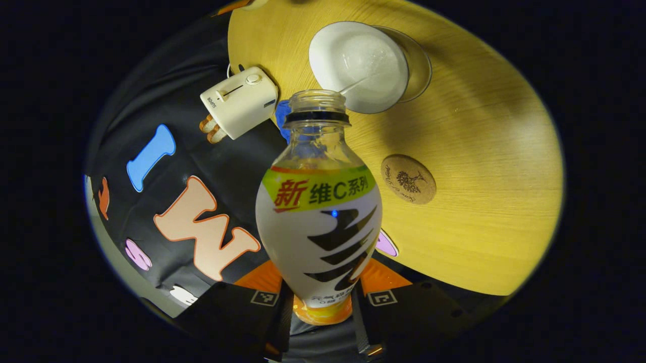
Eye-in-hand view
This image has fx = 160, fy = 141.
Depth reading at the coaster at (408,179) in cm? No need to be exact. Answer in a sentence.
The camera is 24 centimeters from the coaster at (408,179).

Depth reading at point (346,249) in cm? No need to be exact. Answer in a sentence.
The camera is 7 centimeters from point (346,249).

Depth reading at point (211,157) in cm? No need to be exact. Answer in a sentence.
The camera is 49 centimeters from point (211,157).

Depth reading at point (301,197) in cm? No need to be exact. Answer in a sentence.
The camera is 7 centimeters from point (301,197).

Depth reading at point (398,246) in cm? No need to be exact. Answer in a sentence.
The camera is 51 centimeters from point (398,246).

